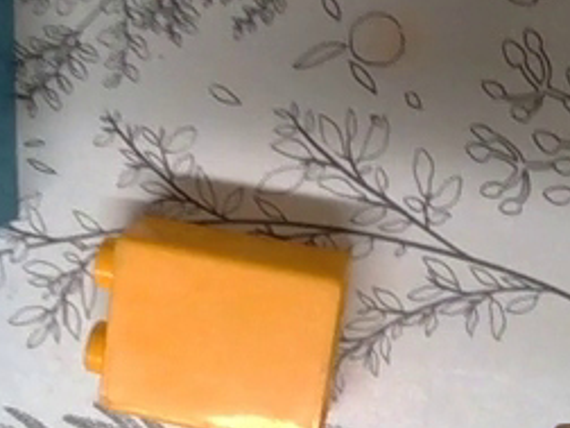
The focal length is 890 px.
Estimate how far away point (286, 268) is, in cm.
14.2
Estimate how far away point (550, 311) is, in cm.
14.9
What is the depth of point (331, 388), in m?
0.159
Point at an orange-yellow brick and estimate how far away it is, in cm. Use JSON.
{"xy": [220, 334], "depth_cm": 14.4}
